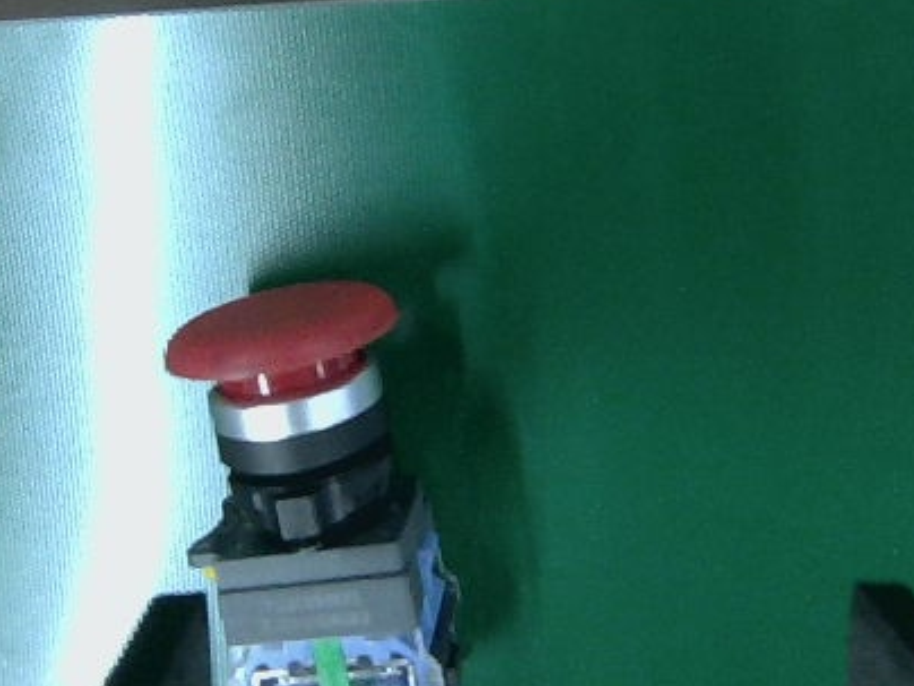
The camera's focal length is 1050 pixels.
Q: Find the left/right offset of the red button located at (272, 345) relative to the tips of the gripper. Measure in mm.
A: Probably 38 mm left.
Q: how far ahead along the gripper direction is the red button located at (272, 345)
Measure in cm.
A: 0.5 cm.
